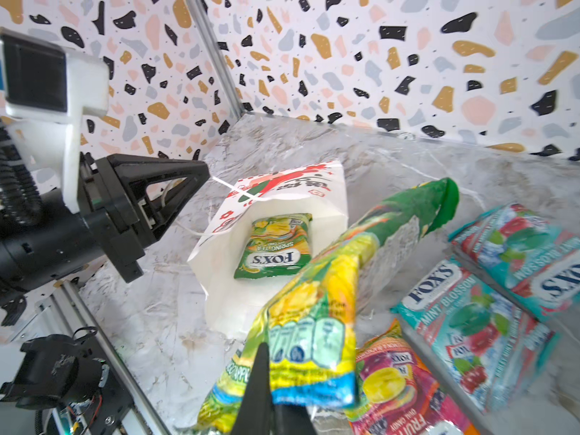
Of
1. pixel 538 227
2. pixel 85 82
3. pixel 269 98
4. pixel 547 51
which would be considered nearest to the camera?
pixel 85 82

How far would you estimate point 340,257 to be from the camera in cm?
9.4

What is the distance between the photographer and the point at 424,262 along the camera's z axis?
1.394ft

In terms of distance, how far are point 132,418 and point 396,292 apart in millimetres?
477

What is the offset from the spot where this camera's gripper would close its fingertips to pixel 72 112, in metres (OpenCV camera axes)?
(-0.118, -0.107, 0.036)

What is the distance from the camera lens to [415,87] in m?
0.543

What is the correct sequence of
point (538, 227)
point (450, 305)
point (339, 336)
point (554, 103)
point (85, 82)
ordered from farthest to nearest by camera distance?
point (554, 103) → point (538, 227) → point (450, 305) → point (85, 82) → point (339, 336)

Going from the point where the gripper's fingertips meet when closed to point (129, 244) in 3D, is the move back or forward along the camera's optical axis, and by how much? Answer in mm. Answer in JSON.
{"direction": "forward", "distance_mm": 71}

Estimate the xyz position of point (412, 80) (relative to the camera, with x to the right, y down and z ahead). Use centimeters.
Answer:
(25.9, -27.4, 53.8)

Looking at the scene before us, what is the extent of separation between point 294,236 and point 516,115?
1.540ft

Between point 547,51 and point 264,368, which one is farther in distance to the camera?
point 547,51

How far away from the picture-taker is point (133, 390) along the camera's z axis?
40.9 cm

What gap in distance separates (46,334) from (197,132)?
25.25 inches

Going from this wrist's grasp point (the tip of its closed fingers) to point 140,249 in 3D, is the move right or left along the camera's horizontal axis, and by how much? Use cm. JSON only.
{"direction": "left", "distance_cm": 10.4}

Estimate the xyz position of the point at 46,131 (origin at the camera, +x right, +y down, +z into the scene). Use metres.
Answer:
(-0.142, -0.047, 0.131)

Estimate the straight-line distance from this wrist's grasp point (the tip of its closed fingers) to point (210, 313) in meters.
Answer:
0.257

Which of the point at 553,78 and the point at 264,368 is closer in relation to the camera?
the point at 264,368

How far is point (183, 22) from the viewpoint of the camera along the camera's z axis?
2.166ft

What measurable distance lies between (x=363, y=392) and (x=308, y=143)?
54.0 centimetres

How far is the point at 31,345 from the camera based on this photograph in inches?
13.03

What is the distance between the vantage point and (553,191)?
445 millimetres

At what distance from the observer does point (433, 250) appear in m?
0.433

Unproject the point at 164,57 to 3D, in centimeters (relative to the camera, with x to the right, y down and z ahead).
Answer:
(-35.0, -41.9, 65.0)

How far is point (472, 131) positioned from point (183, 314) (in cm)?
70.2

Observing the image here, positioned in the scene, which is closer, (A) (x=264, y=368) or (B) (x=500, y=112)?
(A) (x=264, y=368)

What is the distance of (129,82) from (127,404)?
0.677 meters

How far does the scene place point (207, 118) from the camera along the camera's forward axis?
0.818 m
